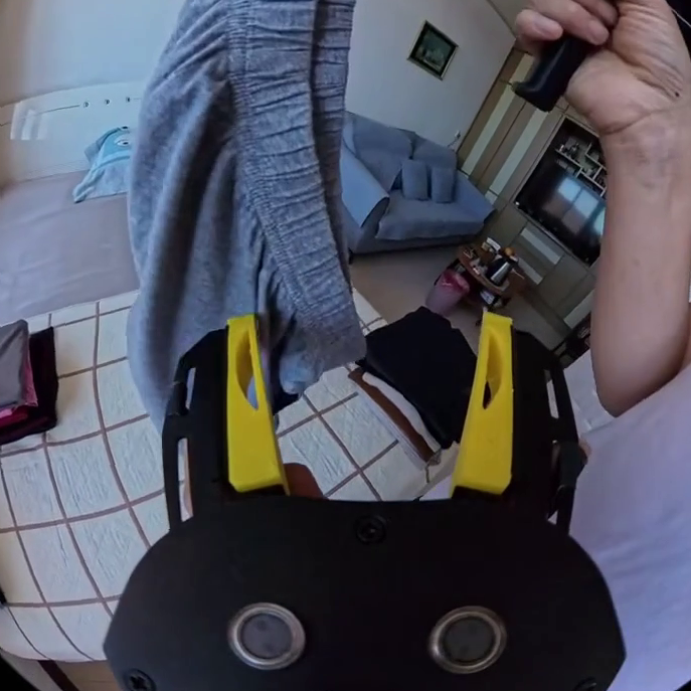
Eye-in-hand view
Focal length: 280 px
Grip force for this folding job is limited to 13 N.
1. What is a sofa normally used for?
It is used for sitting or lounging on.
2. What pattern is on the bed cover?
Brown grid lines on white
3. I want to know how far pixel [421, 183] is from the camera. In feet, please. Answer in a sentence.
The camera sees pixel [421, 183] at a depth of 9.6 feet.
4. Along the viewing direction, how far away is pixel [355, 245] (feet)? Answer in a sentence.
Pixel [355, 245] lies at roughly 7.6 feet from the camera.
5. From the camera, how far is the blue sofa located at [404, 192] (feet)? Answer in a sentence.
By my estimate, the blue sofa located at [404, 192] is 9.1 feet from the camera.
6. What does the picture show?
A gripper with yellow jaws is near a hanging grey garment above a bed with piles of folded clothes, with a sofa and a TV in the background.
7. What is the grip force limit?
13 N
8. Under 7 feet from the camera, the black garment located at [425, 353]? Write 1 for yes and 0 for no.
1
